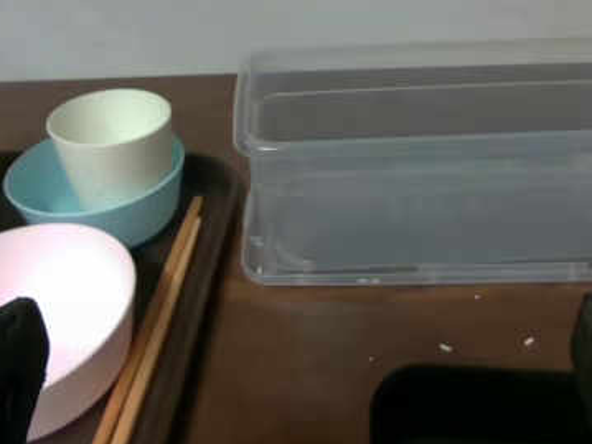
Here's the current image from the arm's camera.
In the image, should the light blue bowl at (37, 188) move up or down to reach the small white cup?
up

Can you say whether the small white cup must move left to come in line with the gripper, which is not moving?
no

is the claw on the right of the light blue bowl at (37, 188)?
yes

